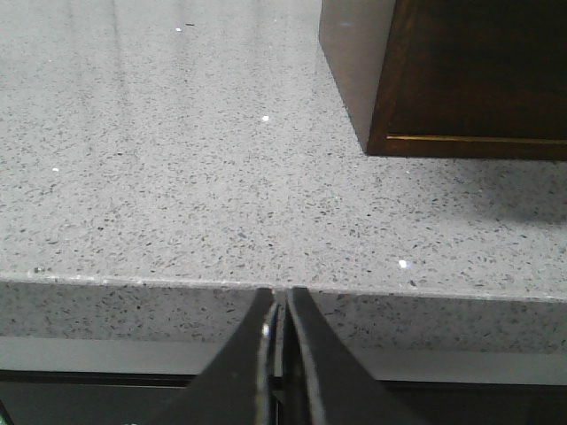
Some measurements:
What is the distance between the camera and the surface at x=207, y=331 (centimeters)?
20.0 centimeters
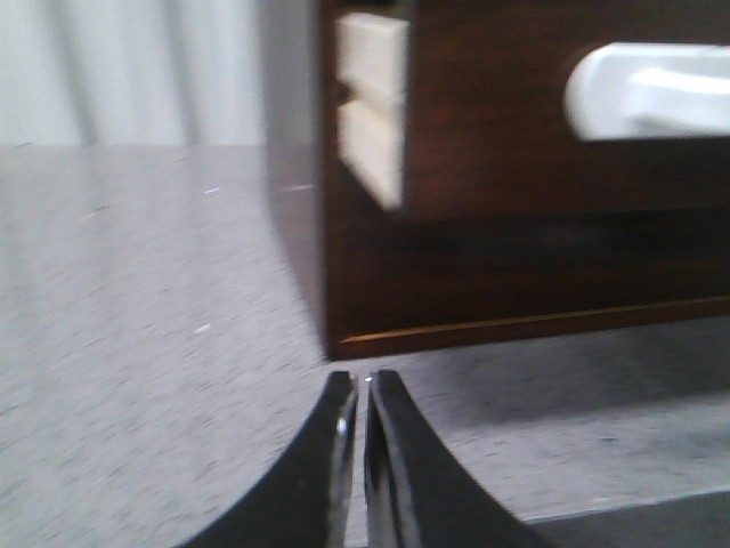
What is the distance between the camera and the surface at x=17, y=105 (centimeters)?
70.0 centimeters
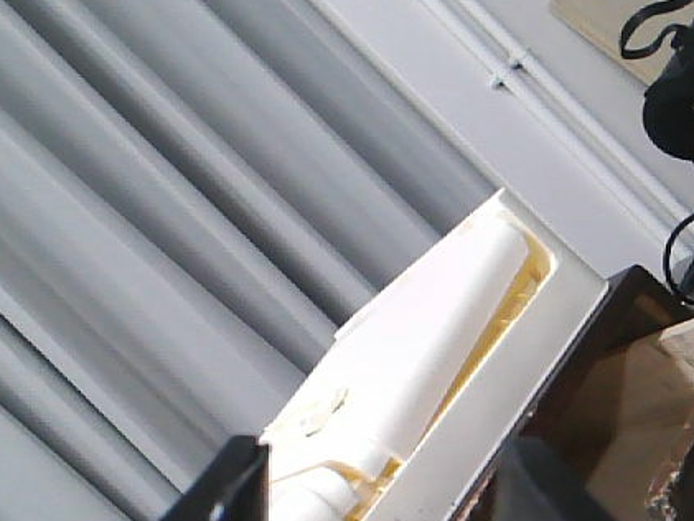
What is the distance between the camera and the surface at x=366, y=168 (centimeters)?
103.6 centimeters
